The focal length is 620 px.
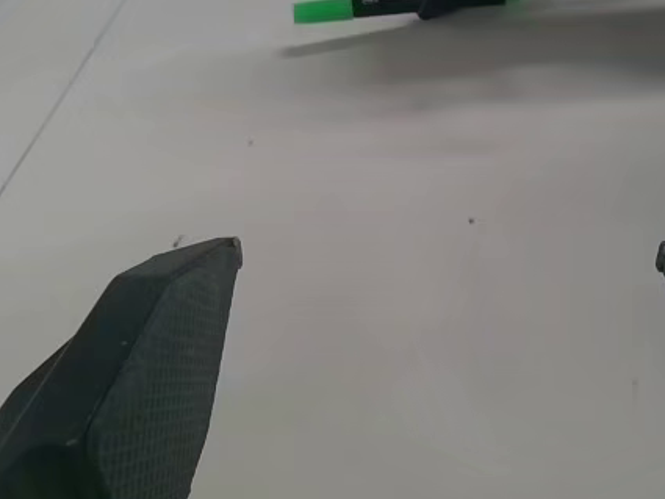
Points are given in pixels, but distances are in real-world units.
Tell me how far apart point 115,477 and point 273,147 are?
0.778 feet

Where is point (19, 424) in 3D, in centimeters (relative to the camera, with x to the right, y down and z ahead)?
(-2.9, 1.7, 6.2)

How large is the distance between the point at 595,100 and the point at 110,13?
1.110ft

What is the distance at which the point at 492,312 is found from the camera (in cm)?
20.3

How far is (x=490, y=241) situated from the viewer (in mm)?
223

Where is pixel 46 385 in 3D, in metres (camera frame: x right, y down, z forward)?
(-0.028, 0.014, 0.065)

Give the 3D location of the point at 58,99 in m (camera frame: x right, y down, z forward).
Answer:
(-0.158, -0.088, 0.369)

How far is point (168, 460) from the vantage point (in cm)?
7.5

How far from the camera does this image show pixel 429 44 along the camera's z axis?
1.043 ft

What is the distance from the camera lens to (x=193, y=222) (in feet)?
0.89

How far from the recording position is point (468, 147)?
10.23 inches

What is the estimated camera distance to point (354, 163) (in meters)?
0.27

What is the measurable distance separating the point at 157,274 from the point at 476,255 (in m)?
0.16

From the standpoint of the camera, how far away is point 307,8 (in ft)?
1.11

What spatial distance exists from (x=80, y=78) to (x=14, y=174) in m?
0.08

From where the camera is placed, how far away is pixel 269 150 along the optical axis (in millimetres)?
290

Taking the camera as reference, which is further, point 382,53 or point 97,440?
point 382,53

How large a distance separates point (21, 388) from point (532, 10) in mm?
325
